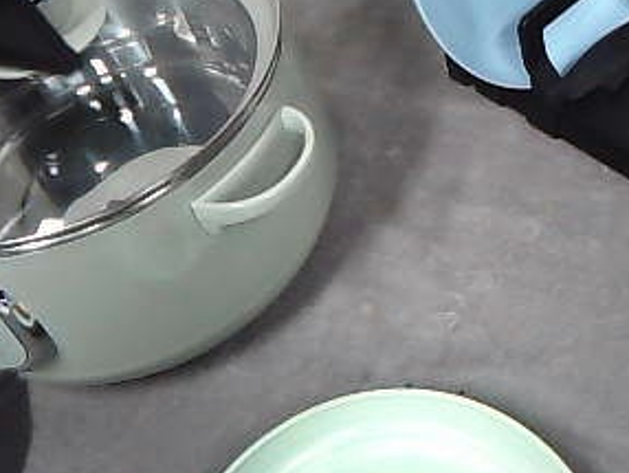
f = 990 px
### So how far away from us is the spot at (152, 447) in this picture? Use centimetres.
approx. 53.9 centimetres

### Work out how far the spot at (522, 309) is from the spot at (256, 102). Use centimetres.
approx. 18.1 centimetres

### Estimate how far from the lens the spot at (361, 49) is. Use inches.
approx. 27.2 inches

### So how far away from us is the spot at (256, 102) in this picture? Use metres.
approx. 0.485 metres

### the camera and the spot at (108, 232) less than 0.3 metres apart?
no

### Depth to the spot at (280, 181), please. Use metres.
approx. 0.500 metres

